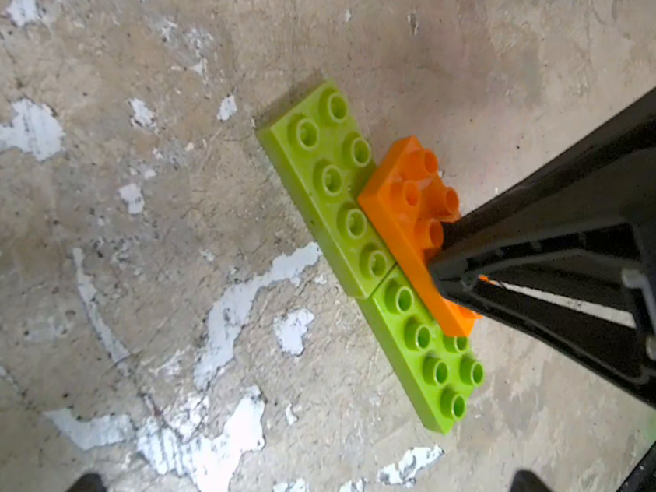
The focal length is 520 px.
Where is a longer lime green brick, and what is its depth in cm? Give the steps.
Location: (317, 148)
Endpoints: (294, 106), (387, 272)
Apparent span = sqrt((387 - 294)**2 + (272 - 106)**2) = 190 px
True span ~ 6.1 cm
Distance = focal length * true span / apparent span = 520 * 6.1 / 190 = 16.7 cm
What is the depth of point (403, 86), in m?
0.21
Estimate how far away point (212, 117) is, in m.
0.15
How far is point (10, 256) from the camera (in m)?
0.12
